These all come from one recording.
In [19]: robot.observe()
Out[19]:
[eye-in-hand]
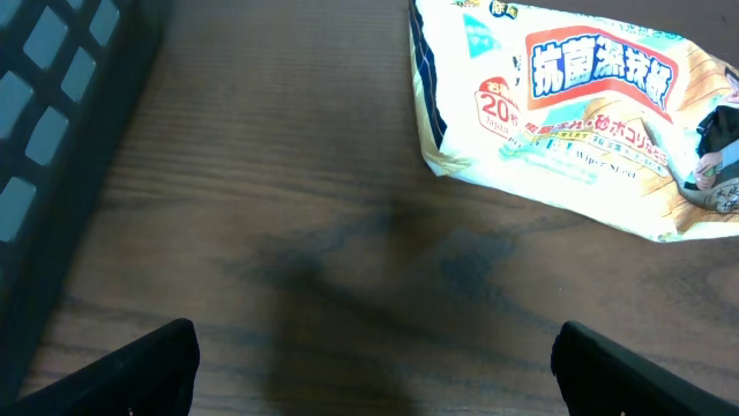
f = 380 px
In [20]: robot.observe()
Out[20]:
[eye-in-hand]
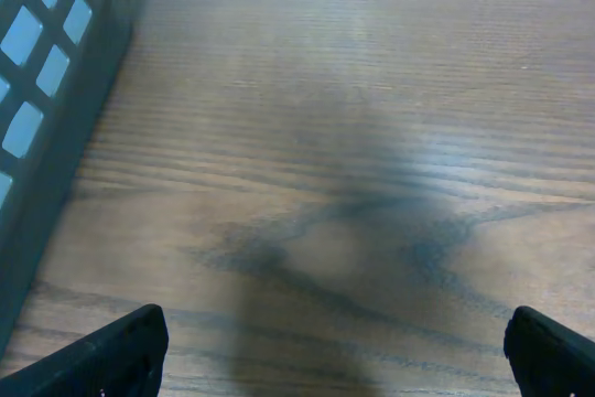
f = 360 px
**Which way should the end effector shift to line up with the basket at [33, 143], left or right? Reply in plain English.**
From what I can see, left.

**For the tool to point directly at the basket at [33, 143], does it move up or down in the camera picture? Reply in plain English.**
Up from the camera's view.

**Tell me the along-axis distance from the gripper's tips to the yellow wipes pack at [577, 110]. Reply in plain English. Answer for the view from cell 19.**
11.0 cm along the approach axis.

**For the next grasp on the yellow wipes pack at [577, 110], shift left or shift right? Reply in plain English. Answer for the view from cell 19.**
Right!

